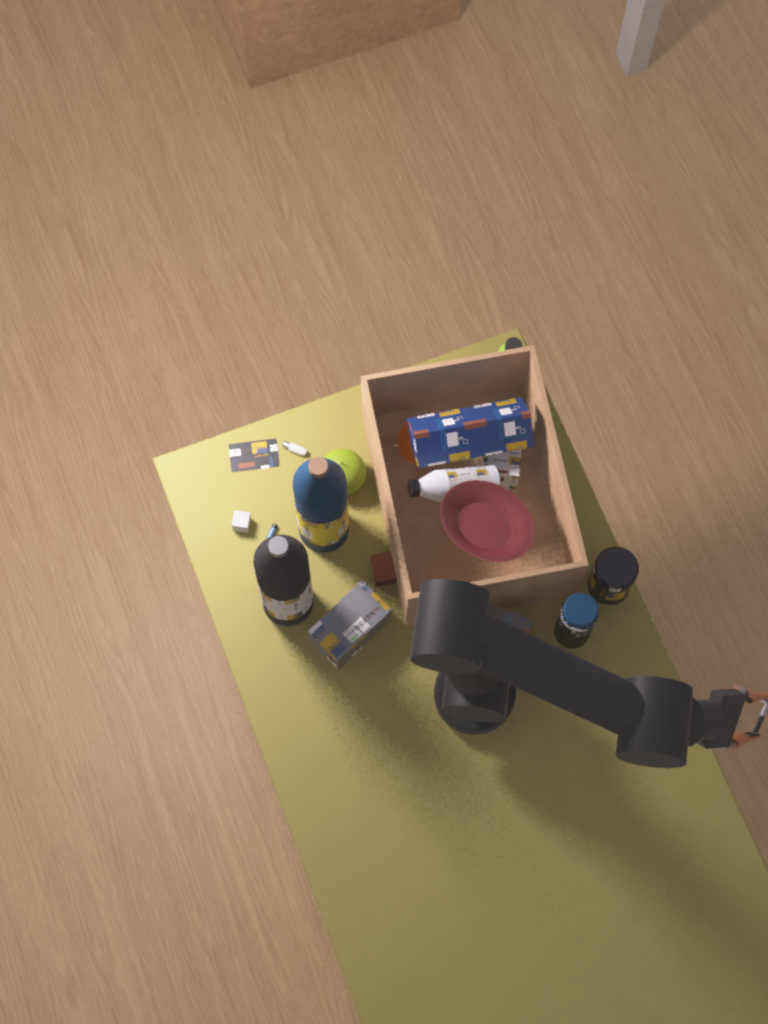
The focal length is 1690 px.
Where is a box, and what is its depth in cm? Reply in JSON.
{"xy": [470, 432], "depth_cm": 283.3}
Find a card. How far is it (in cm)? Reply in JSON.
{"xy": [254, 455], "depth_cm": 298.3}
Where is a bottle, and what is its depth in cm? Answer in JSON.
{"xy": [449, 479], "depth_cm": 281.7}
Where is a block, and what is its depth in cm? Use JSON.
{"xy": [241, 521], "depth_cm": 291.4}
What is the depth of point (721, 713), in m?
2.562
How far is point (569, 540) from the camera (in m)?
2.826
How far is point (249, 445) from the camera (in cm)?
298.9
